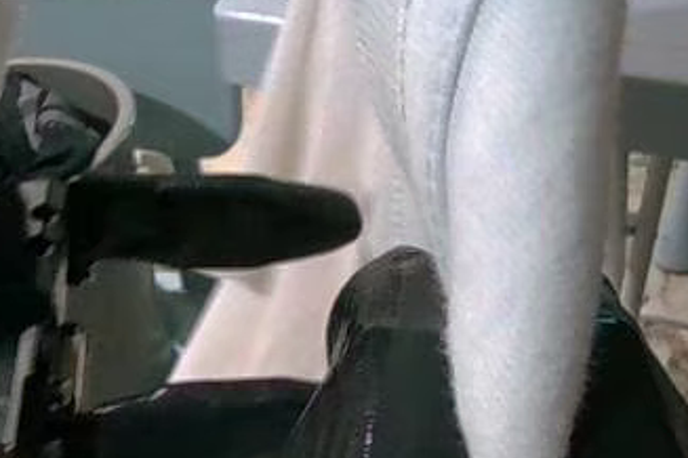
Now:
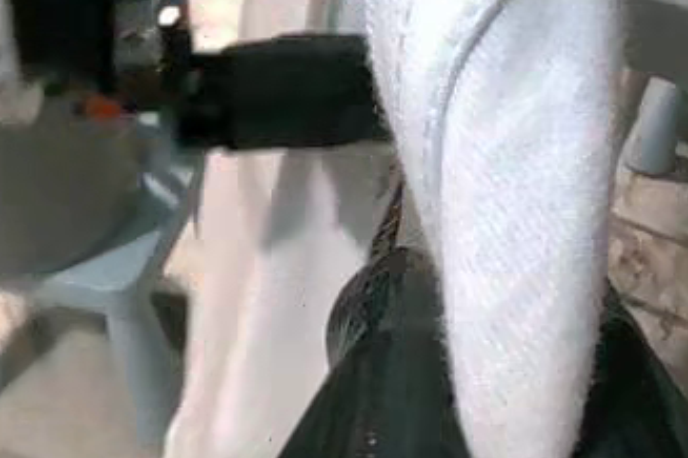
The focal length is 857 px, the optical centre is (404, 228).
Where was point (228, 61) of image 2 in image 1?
moved
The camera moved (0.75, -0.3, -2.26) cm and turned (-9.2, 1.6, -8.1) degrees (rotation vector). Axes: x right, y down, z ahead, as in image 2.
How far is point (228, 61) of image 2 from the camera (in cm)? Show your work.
Match in image 1: it moved, so can't triangulate
Depth by eye ≈ 19.7 cm
